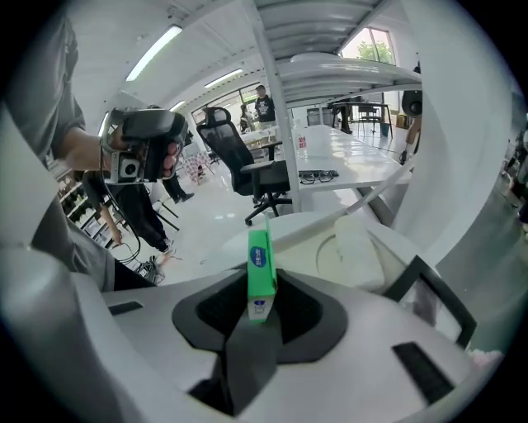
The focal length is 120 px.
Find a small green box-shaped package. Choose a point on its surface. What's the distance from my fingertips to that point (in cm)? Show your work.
Where the fingertips would meet: pixel (256, 268), depth ~ 10.7 cm
Small green box-shaped package: pixel (261, 273), depth ~ 9.7 cm
Ahead = object depth - fingertip depth = 9.7 - 10.7 = -1.0 cm
Right of the fingertips ~ 0.5 cm
Down from the fingertips ~ -0.1 cm
Distance = sqrt(ahead**2 + right**2 + down**2) = sqrt((-1.0)**2 + 0.5**2 + (-0.1)**2) = 1.1 cm
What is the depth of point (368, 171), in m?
0.458
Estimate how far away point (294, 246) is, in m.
0.158
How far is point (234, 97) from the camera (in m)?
3.320
